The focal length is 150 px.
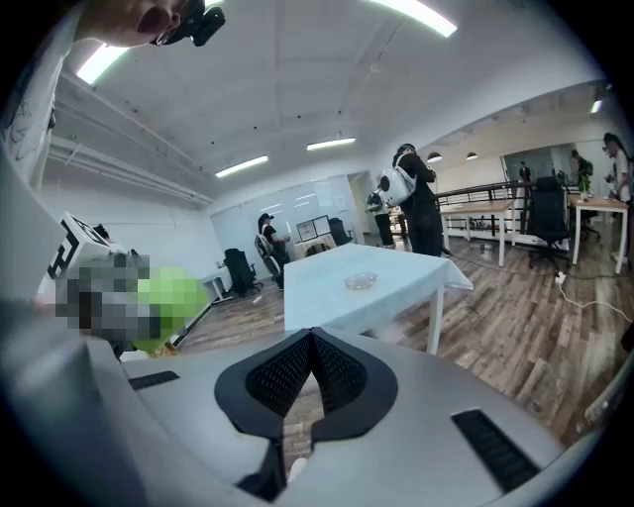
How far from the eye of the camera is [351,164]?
13.519 ft

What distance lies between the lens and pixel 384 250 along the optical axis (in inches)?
42.74

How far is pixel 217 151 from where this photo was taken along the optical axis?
103.72 inches

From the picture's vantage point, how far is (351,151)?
4039 mm

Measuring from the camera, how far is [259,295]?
289.5 cm

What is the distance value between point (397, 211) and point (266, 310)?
4188mm

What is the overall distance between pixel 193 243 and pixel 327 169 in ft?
12.99

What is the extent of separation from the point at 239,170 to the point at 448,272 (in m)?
4.63

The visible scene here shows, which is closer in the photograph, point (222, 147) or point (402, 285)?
point (402, 285)

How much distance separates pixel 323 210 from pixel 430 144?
121.26 inches

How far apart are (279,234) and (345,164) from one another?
2833 mm

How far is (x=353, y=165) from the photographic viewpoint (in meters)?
4.14

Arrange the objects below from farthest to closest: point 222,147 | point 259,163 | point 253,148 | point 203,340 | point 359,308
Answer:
1. point 259,163
2. point 253,148
3. point 222,147
4. point 203,340
5. point 359,308

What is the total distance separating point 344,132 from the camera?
11.520 ft

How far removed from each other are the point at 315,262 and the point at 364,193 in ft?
14.85

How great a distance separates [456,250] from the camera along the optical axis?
2.08 m

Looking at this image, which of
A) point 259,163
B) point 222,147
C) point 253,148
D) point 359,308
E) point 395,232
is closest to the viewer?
point 359,308

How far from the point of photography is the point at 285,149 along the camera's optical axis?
11.643ft

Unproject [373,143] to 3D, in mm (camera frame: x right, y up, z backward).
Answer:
(1672, 3279, -3708)

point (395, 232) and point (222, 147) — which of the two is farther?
point (395, 232)

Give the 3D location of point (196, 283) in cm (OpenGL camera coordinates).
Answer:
(-254.0, -64.2, -260.9)

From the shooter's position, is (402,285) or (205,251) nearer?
(402,285)

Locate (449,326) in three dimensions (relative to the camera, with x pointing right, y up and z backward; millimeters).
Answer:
(1082, -602, -921)
